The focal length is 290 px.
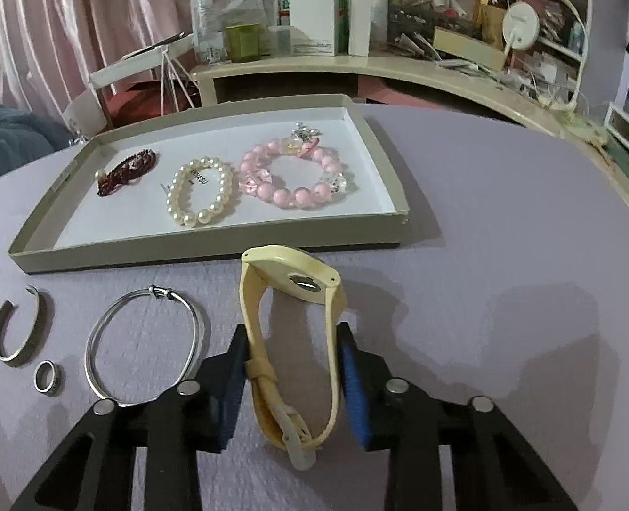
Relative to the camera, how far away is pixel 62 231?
0.184m

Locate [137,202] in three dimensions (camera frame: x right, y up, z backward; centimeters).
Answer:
(-14.3, 4.4, -20.2)

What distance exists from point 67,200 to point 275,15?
0.627 m

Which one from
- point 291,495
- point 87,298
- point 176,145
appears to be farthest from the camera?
point 176,145

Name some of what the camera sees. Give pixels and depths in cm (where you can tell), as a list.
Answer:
- watch (289, 353): 12.7 cm
- tray (209, 255): 15.7 cm
- ring (48, 378)

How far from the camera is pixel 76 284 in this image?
149mm

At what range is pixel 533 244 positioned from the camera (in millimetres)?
171

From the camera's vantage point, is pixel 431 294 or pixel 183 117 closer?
pixel 431 294

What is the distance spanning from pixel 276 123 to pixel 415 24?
75.8cm

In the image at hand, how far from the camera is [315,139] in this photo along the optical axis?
0.741 feet

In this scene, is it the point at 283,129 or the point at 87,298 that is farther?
the point at 283,129

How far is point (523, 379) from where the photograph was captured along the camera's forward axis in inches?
4.40

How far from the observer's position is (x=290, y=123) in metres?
0.275

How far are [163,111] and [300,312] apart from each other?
0.611 m

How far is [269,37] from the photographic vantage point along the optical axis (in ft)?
1.774

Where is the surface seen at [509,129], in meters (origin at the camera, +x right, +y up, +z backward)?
(0.270, 0.171, -0.305)

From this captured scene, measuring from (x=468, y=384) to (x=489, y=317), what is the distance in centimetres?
4.2

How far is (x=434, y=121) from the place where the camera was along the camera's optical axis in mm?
293
